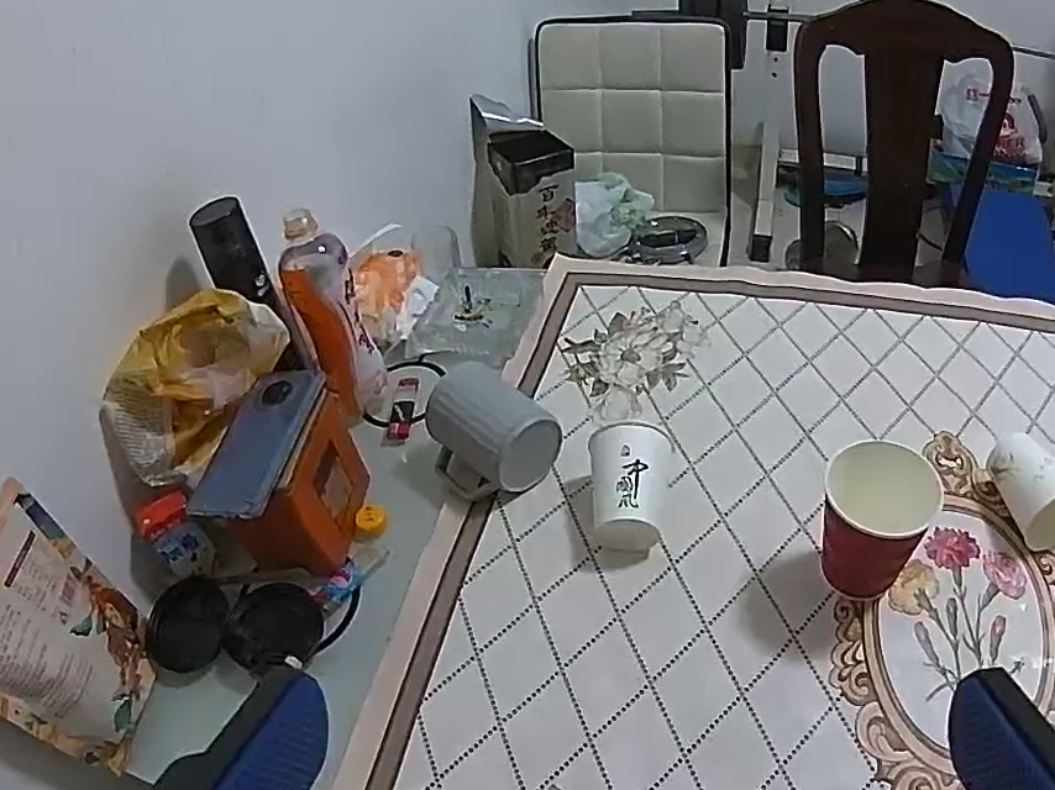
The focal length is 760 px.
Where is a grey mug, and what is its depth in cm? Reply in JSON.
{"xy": [493, 444], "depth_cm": 62.0}
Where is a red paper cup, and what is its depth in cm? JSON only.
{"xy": [875, 517], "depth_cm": 50.9}
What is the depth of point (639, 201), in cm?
146.1
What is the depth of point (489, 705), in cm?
53.3
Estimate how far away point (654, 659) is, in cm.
55.3
